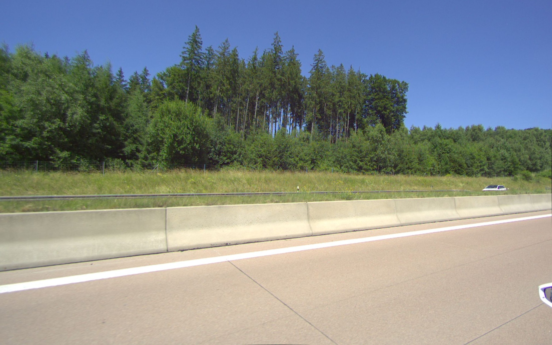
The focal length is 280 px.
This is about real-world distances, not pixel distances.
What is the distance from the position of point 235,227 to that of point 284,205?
139 cm

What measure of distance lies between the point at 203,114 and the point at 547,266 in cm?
3485

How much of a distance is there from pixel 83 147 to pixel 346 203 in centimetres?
3125

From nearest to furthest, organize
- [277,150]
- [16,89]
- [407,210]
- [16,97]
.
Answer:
[407,210], [16,97], [16,89], [277,150]

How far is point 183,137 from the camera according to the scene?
35186 mm

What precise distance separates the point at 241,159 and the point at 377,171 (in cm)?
2905

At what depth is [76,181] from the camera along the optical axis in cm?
2405

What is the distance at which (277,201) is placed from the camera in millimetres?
7062

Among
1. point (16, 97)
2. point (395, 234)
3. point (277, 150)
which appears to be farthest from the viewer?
point (277, 150)

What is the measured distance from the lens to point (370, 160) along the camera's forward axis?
56.6m

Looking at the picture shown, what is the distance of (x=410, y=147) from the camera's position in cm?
6126

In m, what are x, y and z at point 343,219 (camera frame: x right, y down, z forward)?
(1.83, 1.21, 7.94)

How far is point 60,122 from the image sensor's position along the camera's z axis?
87.7 feet

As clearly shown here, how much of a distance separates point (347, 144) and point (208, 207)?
53.4 meters

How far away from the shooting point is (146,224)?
5.46 meters

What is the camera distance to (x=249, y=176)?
33087 mm

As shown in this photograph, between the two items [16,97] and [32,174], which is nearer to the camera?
[32,174]

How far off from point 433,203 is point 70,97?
33211 millimetres

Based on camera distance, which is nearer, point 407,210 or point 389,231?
point 389,231

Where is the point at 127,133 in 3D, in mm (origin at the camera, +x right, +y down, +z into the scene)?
(-18730, -4879, 35251)

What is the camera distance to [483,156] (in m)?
75.9

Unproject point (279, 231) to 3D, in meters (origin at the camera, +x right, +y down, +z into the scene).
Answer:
(0.02, 1.32, 6.79)

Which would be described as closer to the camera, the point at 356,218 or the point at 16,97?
the point at 356,218
